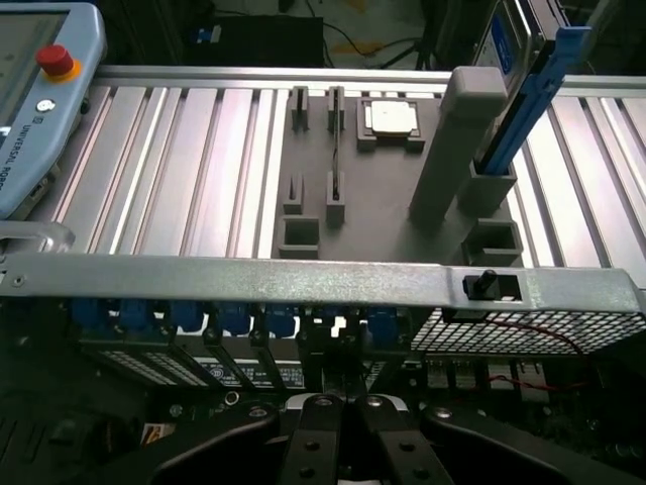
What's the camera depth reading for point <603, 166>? 15.3 in
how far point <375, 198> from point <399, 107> 4.1 in
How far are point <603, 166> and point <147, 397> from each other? 17.6 in
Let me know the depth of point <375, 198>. 14.1 in
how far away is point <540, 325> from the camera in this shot 7.4 in
